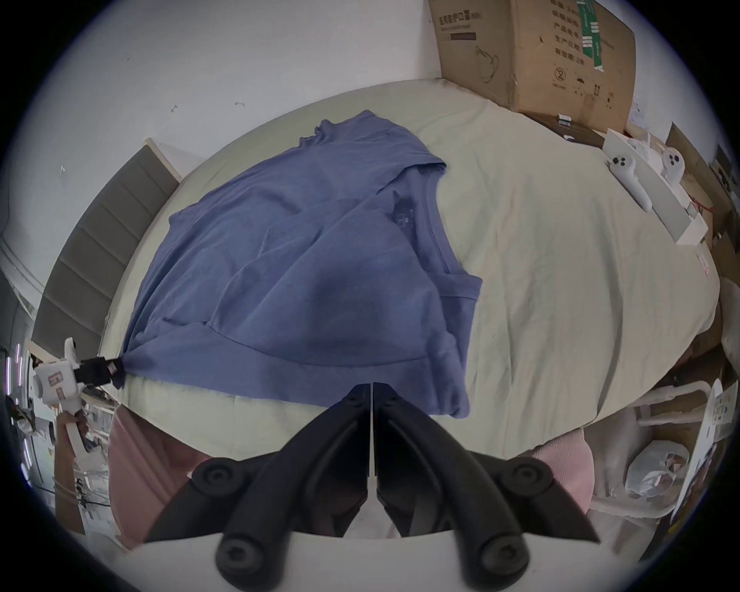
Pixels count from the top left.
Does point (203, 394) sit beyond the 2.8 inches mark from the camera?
Yes

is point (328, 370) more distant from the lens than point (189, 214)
No

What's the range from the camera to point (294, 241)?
~9.1 inches

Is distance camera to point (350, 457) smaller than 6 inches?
Yes

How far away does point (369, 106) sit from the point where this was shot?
~17.8 inches

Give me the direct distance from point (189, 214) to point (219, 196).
~5.5 inches

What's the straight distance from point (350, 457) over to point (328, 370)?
~3.7 inches

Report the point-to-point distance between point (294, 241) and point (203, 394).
~7.9 inches

